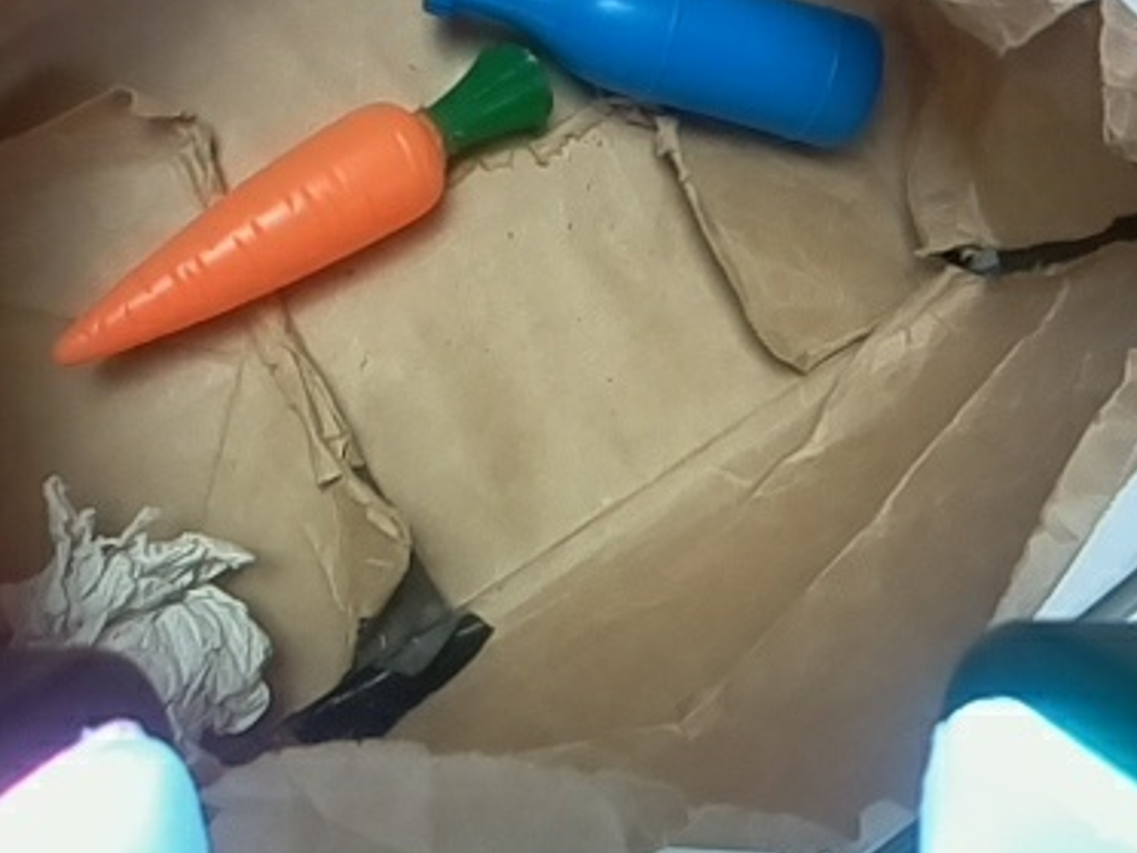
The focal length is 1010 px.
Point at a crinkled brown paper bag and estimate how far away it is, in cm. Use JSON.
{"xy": [1037, 383], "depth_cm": 17.0}
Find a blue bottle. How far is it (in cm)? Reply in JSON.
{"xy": [670, 35], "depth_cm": 23.4}
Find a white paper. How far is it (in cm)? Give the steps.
Position in the image: (154, 609)
Opposite edges: (41, 574), (267, 668)
Size in the image = sqrt((267 - 41)**2 + (668 - 574)**2) = 245 px
Actual size ~ 4.9 cm
Distance from the camera = focal length * actual size / size in the image = 1010 * 4.9 / 245 = 20.2 cm
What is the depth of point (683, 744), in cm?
14.1
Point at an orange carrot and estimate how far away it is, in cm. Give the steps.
Position in the image: (261, 230)
Opposite edges: (71, 325), (547, 87)
Size in the image = sqrt((547 - 71)**2 + (325 - 87)**2) = 532 px
Actual size ~ 12.2 cm
Distance from the camera = focal length * actual size / size in the image = 1010 * 12.2 / 532 = 23.2 cm
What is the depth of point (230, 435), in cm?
23.7
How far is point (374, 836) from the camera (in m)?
0.125
